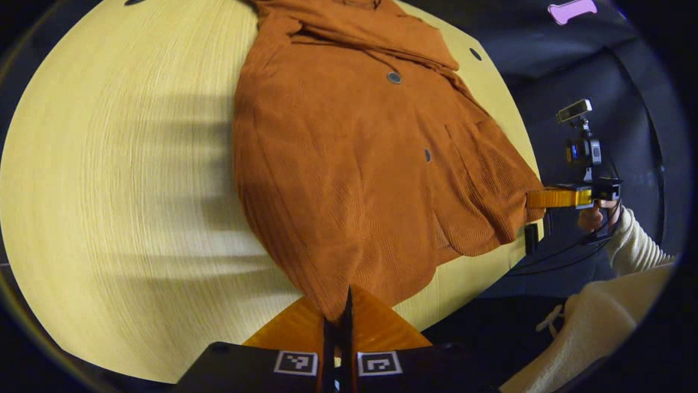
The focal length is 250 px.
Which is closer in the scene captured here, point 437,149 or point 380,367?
point 380,367

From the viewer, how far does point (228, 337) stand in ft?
0.55

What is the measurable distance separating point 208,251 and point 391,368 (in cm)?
18.2

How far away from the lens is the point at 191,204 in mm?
177

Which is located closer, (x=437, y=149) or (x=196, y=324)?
(x=196, y=324)

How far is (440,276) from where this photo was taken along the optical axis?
0.32 meters

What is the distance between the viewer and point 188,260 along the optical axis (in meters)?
0.17

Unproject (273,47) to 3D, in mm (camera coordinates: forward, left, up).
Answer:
(215, 86, 193)

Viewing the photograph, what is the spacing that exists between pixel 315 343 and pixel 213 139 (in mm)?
205

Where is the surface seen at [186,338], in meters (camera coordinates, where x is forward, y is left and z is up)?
(0.148, 0.152, -0.154)

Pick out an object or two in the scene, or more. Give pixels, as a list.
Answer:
- cream sleeve [639, 254]
- garment [361, 164]
- pale wooden table [113, 201]

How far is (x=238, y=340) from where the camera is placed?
17.2 centimetres

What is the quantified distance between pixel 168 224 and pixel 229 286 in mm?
83

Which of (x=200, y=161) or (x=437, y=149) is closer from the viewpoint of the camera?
(x=200, y=161)

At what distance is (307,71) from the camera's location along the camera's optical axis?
0.764ft

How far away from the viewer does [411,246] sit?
25.9cm

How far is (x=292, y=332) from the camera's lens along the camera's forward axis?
8.5 cm

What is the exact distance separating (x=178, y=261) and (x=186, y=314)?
58mm
